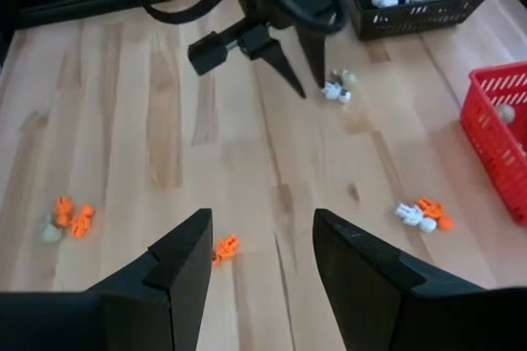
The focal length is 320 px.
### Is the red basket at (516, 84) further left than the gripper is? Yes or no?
No

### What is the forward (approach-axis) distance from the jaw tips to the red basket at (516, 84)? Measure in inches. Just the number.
8.8

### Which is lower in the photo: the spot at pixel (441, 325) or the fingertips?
The spot at pixel (441, 325)

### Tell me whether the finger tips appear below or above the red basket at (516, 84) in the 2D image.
Below

